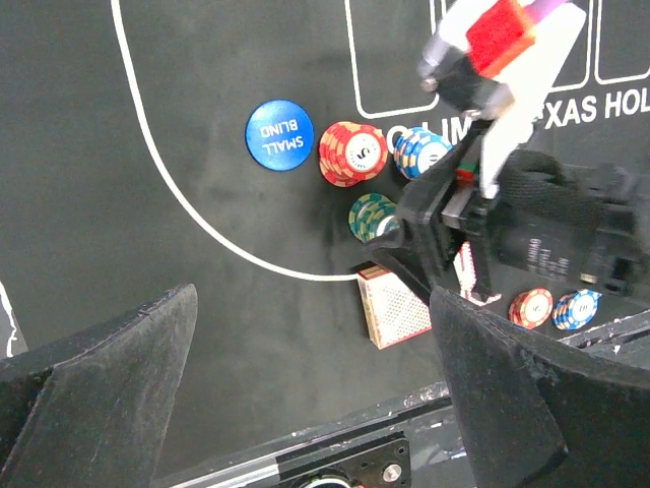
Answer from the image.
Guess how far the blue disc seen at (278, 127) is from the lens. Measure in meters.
Depth: 0.281 meters.
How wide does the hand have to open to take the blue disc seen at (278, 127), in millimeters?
About 49 millimeters.
